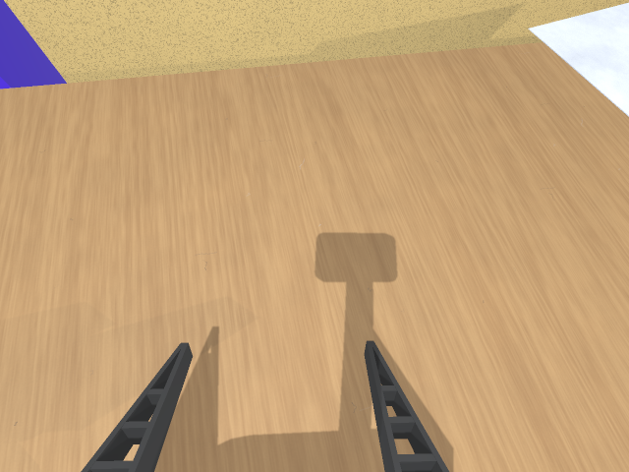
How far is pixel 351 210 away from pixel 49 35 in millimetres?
459

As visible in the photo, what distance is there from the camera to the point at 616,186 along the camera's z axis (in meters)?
0.223

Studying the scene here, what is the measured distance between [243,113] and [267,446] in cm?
21.1

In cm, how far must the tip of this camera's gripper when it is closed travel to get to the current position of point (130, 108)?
20.4

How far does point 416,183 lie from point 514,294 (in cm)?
9.3

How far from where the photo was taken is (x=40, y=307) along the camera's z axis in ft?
0.506

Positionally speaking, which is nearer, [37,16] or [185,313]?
[185,313]

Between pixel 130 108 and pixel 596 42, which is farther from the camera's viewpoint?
pixel 596 42

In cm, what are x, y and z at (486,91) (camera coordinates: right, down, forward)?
(14.9, -12.5, 25.6)

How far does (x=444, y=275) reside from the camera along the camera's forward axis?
7.12 inches

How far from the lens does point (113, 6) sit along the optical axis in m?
0.357

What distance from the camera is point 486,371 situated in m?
0.160

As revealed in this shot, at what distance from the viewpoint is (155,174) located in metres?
0.194

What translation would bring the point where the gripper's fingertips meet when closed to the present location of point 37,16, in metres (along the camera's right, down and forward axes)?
(-0.312, -0.309, 0.219)

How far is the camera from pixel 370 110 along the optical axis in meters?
0.235

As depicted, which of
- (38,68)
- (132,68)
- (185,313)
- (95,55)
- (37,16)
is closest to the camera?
(185,313)

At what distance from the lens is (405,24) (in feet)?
1.533

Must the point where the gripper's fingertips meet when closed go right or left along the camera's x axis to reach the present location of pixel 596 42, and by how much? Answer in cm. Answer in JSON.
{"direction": "right", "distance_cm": 30.4}

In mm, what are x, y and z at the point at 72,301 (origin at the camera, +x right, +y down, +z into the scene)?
(-129, 35, 157)

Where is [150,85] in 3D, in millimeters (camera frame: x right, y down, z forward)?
(-126, -116, 226)

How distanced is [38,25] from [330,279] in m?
0.479

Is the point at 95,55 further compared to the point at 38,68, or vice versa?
the point at 38,68

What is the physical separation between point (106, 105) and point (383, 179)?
0.681ft

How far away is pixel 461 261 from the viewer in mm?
186

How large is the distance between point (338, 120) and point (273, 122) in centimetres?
5.0

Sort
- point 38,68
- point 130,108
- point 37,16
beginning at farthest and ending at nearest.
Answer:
point 38,68 > point 37,16 > point 130,108
